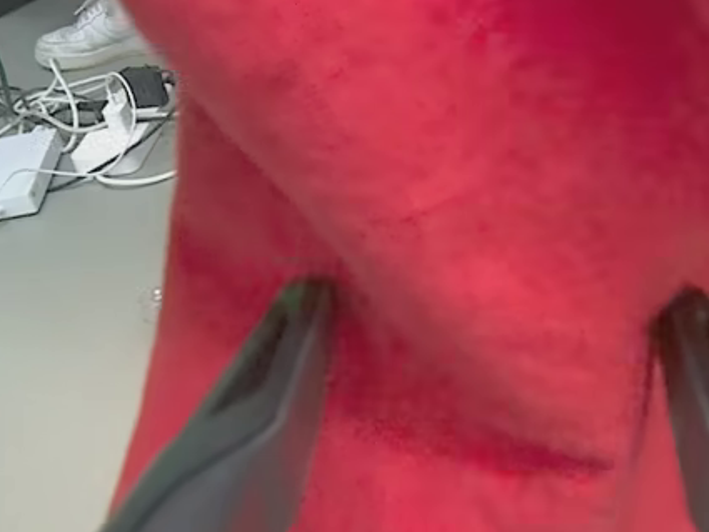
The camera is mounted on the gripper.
The scene depth at the white shoe seen at column 94, row 29 is 1577 mm.
From the lens, pixel column 12, row 84 is about 1564 mm away.
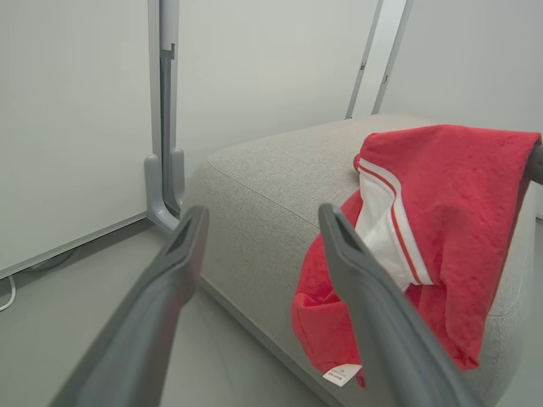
The scene depth at pixel column 190, row 74 is 726 mm.
From the lens, pixel column 439, row 115 is about 1222 mm away.
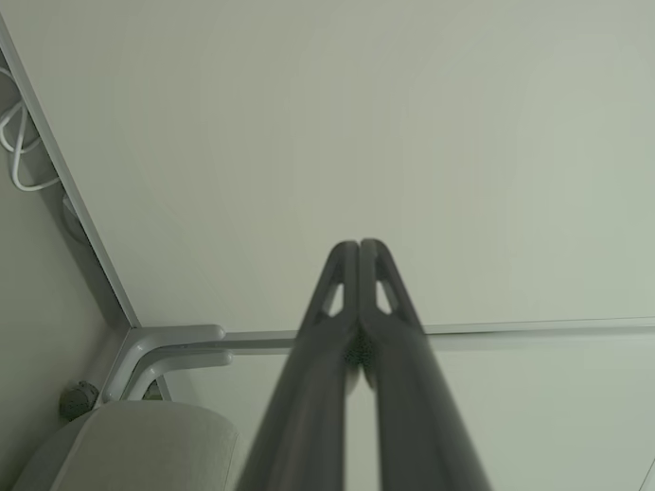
The scene depth at the seat seen at column 136, row 482 is 628 mm.
From the lens, pixel column 115, row 184 is about 756 mm away.
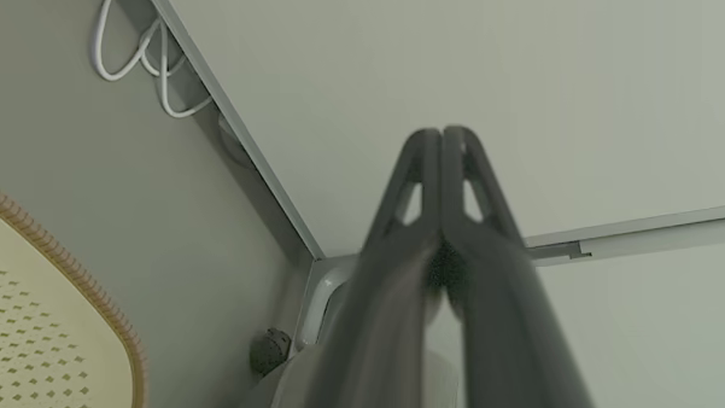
The scene depth at pixel column 88, row 254 is 699 mm.
From the lens, pixel column 205, row 383 is about 849 mm away.
